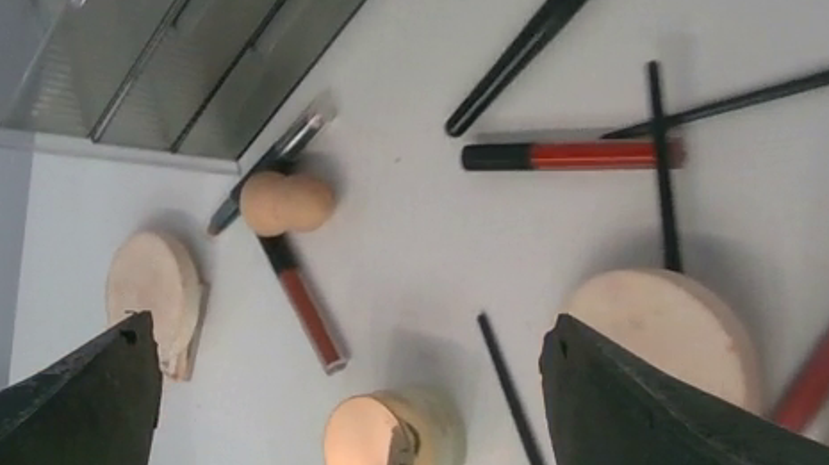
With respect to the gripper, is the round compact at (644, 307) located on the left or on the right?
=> Right
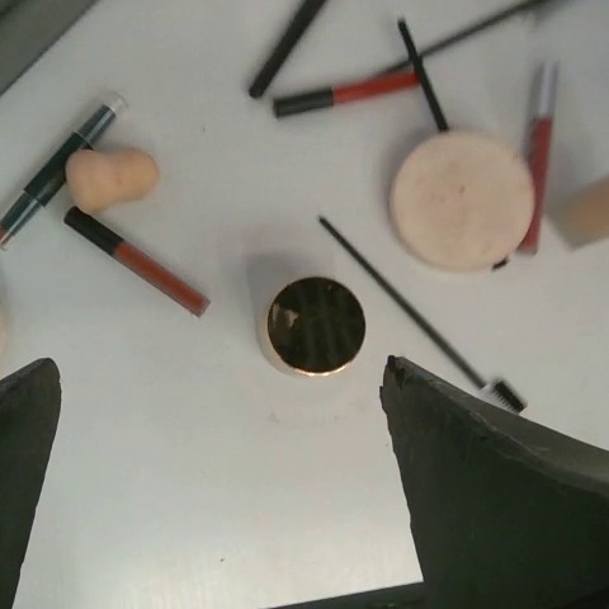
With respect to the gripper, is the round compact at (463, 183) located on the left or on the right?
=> Right
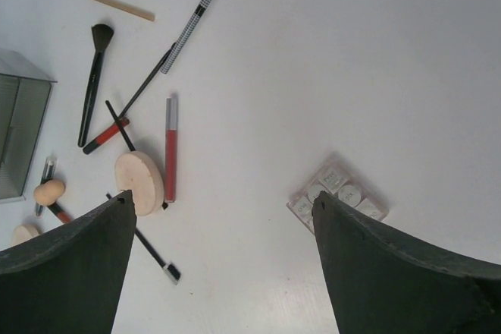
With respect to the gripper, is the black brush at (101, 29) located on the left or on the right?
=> Left
